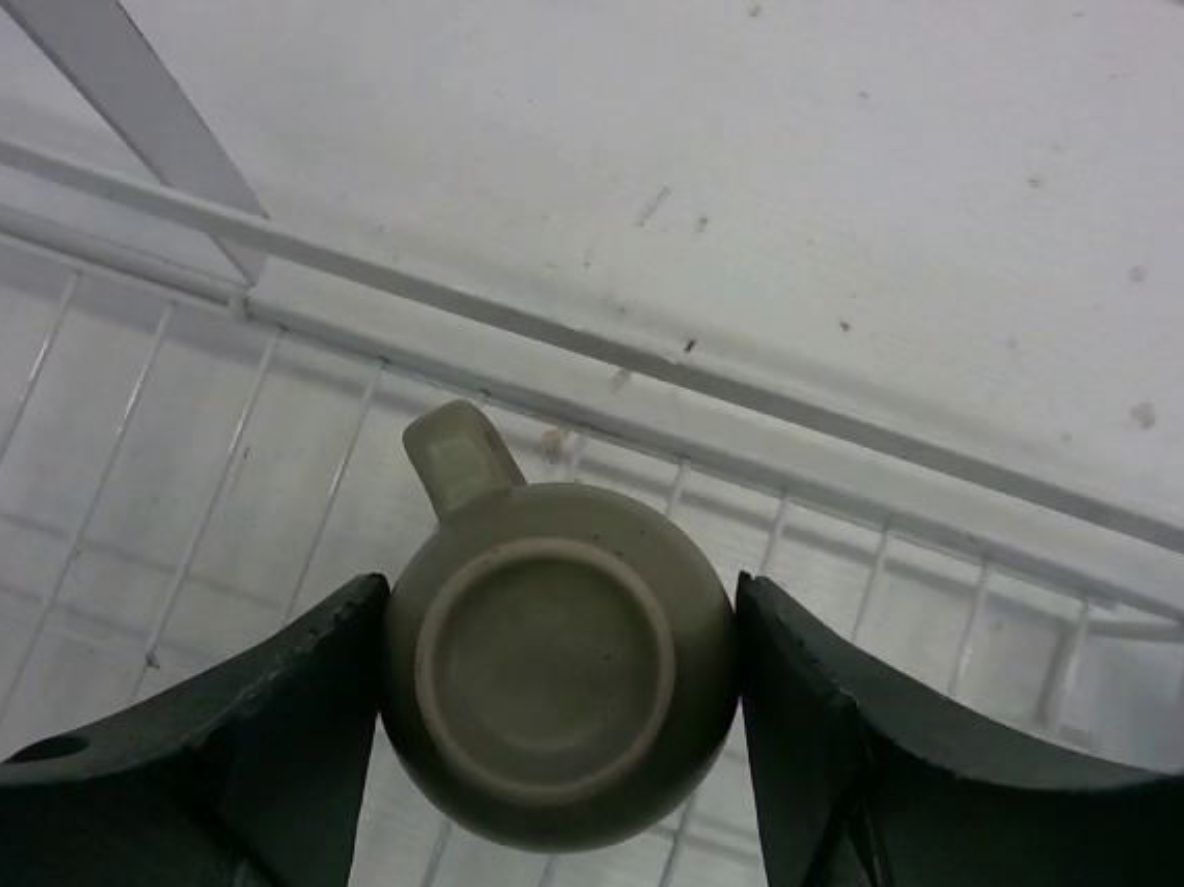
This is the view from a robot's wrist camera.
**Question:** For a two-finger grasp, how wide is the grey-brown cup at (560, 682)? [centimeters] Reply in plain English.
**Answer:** About 5.5 centimeters across.

